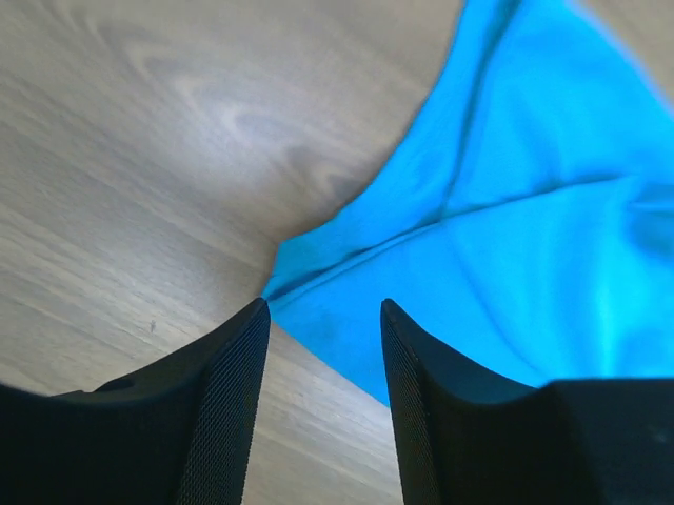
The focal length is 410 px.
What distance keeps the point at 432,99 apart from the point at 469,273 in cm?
9.1

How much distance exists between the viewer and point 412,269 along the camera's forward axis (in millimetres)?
213

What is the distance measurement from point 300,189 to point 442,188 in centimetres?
7.2

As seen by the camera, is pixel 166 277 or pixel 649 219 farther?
pixel 649 219

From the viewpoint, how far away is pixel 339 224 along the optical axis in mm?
204

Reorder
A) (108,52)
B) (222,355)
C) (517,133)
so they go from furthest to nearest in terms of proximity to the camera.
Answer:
(517,133) → (108,52) → (222,355)

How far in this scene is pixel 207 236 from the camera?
19.6 centimetres

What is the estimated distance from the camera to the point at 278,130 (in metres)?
0.19

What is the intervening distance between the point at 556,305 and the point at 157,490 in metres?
0.22

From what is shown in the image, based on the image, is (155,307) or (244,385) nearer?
(244,385)

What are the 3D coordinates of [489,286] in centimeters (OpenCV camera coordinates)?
(8.0, 1.6, 22.1)

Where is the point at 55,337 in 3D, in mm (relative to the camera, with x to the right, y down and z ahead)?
(-135, 38, 193)

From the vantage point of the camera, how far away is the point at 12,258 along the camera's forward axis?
185 millimetres

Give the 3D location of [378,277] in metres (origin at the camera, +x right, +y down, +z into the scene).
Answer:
(0.020, 0.010, 0.211)

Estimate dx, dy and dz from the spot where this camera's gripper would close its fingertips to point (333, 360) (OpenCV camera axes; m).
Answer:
(0.003, 0.035, 0.067)

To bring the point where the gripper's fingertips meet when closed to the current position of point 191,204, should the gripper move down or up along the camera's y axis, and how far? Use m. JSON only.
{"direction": "up", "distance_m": 0.044}

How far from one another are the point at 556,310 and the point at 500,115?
0.365ft

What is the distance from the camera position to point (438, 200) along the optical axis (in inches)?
8.25

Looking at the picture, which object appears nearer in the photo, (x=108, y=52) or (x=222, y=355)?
(x=222, y=355)

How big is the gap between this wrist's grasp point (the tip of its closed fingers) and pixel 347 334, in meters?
0.07

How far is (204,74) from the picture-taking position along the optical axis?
0.18m

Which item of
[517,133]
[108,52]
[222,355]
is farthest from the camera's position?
[517,133]

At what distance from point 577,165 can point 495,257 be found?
6.6cm

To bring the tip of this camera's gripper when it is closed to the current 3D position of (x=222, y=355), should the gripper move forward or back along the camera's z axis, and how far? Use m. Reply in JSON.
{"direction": "back", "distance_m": 0.055}

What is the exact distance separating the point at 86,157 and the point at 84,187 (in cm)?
1.4

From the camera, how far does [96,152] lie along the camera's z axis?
0.600ft

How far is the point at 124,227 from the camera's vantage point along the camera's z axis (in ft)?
0.62
